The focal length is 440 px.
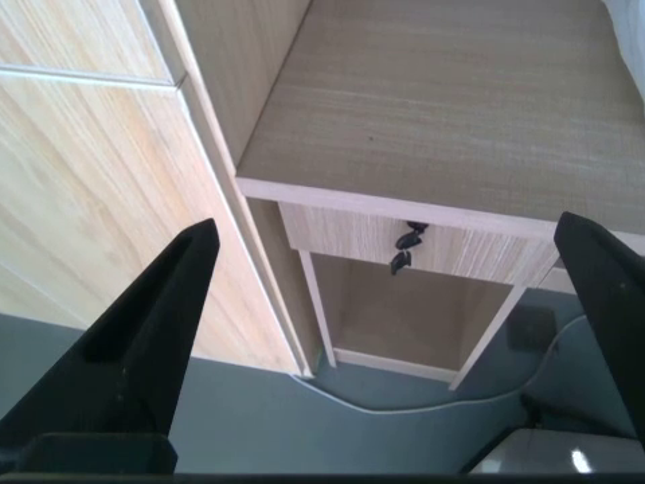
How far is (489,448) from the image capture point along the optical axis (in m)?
0.941

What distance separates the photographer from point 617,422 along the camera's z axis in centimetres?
94.2

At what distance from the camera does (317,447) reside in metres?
0.980

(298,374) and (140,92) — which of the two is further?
(298,374)

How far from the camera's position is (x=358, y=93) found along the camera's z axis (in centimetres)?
47.4

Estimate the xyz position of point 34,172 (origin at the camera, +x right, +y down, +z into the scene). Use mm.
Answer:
(-298, -71, 471)

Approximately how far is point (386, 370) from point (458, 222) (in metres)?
0.712

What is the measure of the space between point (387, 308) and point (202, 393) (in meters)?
0.491

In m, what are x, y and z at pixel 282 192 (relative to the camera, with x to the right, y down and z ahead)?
(-0.037, -0.046, 0.426)

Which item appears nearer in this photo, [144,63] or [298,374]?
[144,63]

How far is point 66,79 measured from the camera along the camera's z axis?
1.126ft

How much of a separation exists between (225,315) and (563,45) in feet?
1.993

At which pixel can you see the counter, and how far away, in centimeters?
(453, 109), 45.5 centimeters

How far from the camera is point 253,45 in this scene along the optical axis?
42.0 cm

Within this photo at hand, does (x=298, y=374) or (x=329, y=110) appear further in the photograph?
(x=298, y=374)

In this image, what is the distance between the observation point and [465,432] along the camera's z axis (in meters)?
0.965

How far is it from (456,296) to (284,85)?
0.680 metres

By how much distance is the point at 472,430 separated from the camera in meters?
0.965
